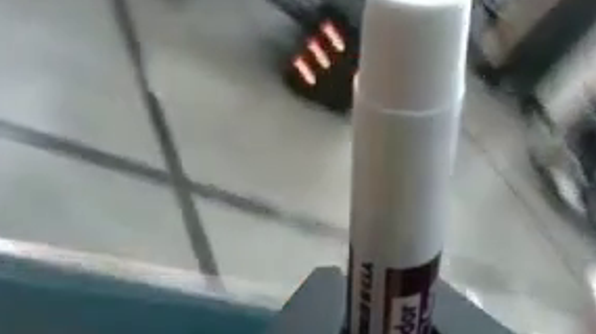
How far off is the labelled barrel near (387, 328) from whoever took this picture? Answer in metres. 0.079
How far off is the labelled barrel near (387, 328) from the marker near (402, 122)? Answer in metres. 0.026
Which of the point at (544, 188) and the point at (385, 299) is the camera farther from? point at (544, 188)
